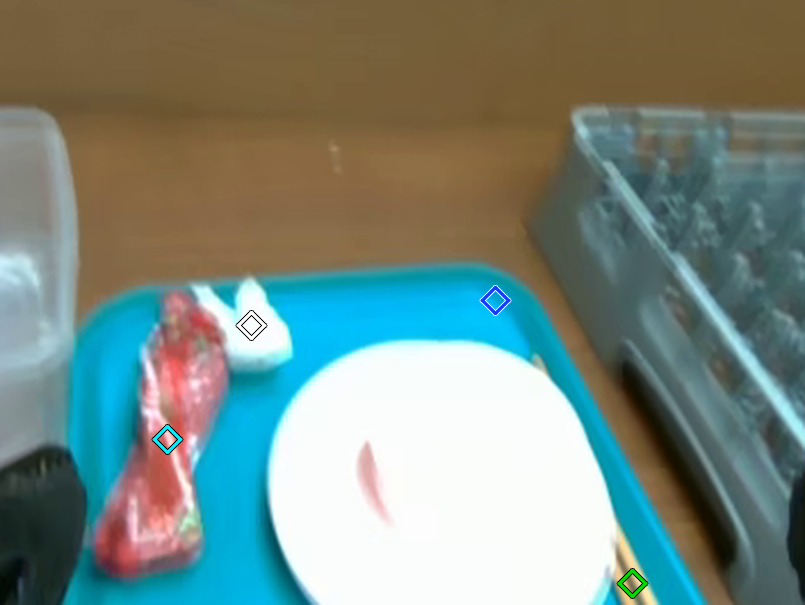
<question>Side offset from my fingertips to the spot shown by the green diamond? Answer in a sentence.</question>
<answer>Measured sideways from the fingers, the position of the spot shown by the green diamond is 10.6 cm right.</answer>
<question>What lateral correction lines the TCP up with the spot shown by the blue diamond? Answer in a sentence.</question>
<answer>Measured left/right from the fingertips, the spot shown by the blue diamond sits 4.1 cm right.</answer>
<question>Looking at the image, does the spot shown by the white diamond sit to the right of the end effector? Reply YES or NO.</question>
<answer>NO.</answer>
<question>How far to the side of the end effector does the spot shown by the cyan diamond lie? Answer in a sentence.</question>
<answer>The side offset from the fingertips to the spot shown by the cyan diamond works out to 13.5 cm left.</answer>
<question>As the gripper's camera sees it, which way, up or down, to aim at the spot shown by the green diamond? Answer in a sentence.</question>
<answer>In the camera picture, the vertical way to aim at the spot shown by the green diamond is down.</answer>
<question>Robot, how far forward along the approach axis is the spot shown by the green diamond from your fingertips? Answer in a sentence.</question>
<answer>Along where the gripper points, the separation between its tips and the spot shown by the green diamond is 20.4 cm.</answer>
